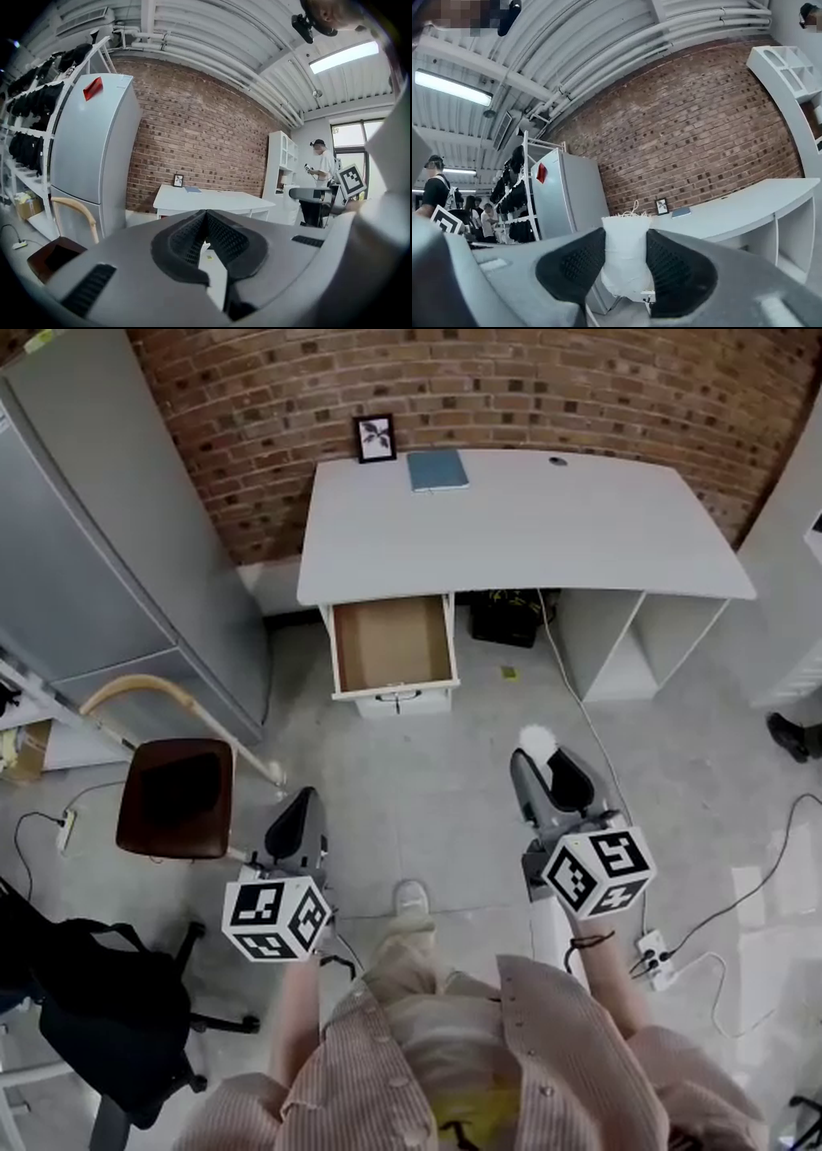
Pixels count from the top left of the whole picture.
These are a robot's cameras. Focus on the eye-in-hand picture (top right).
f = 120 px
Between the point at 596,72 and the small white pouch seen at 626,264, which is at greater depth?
The point at 596,72.
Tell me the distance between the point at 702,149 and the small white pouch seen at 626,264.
About 1.16 meters.
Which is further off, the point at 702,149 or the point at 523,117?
The point at 523,117.
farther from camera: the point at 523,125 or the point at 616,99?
The point at 523,125.
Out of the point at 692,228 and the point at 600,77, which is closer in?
The point at 692,228.
